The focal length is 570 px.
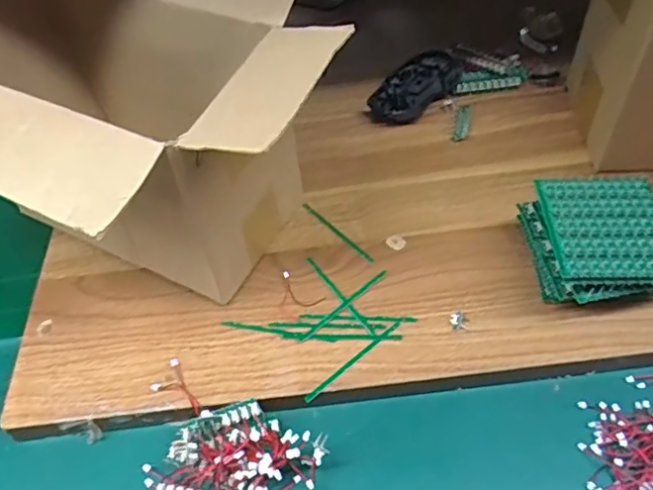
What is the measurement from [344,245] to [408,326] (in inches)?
3.54

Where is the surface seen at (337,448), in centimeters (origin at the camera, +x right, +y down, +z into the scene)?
(0.8, 14.1, 39.9)

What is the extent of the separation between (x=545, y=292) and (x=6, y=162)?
36.4 centimetres

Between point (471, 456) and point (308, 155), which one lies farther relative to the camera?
point (308, 155)

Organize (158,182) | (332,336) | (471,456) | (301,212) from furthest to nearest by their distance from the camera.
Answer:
(301,212), (332,336), (471,456), (158,182)

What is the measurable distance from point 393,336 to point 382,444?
76mm

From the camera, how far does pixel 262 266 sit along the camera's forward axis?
470 millimetres

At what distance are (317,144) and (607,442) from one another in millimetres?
341

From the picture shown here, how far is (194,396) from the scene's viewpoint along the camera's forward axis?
1.339 ft

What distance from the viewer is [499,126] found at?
0.54 m

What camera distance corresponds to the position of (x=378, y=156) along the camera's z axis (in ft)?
1.75

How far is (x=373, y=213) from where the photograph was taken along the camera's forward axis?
1.610 ft

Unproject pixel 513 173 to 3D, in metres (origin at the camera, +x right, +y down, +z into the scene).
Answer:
(0.166, -0.064, 0.507)

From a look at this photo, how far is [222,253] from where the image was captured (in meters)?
0.41

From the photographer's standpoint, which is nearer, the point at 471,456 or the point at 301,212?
the point at 471,456

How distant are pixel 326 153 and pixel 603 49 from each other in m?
0.25

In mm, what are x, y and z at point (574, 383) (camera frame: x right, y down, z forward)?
(178, 99, 410)

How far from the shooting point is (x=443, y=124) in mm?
544

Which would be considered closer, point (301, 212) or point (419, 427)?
point (419, 427)

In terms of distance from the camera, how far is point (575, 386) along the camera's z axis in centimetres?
40.9

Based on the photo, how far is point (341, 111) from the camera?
564 mm

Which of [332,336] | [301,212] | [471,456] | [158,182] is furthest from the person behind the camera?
[301,212]

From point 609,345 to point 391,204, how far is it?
0.20 metres
